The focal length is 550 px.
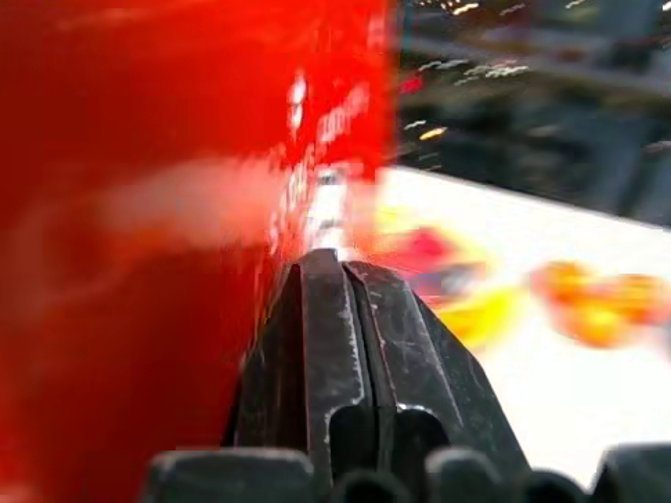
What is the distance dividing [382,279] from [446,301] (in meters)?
0.33

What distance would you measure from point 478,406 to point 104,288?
0.05m

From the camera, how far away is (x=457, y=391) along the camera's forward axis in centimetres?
6.6

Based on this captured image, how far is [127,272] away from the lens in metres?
0.07

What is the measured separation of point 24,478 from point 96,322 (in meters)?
0.02

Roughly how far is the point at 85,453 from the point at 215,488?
2.6 centimetres

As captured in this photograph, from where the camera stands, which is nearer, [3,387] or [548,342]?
[3,387]

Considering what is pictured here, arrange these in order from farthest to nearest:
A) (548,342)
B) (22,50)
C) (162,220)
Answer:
1. (548,342)
2. (162,220)
3. (22,50)

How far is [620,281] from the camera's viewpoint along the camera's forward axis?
443 mm

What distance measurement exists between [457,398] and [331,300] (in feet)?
0.08

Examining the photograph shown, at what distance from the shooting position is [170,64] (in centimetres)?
6.8

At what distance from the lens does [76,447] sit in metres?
0.07

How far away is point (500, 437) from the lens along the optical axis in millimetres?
62

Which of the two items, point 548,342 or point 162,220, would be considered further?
point 548,342

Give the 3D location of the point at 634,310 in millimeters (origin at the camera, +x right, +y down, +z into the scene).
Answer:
(225, 44, 426)

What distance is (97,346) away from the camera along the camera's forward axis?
0.07 m

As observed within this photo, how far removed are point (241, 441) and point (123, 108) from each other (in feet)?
0.14

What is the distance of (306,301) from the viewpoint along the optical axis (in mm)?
80

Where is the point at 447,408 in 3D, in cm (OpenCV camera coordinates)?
(1.3, 1.8, 6.3)

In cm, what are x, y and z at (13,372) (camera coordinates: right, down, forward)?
(-3.5, 1.3, 5.7)

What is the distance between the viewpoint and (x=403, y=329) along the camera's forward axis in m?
0.07

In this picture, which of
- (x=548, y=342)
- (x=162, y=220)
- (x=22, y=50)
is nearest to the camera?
(x=22, y=50)

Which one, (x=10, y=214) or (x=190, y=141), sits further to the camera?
(x=190, y=141)
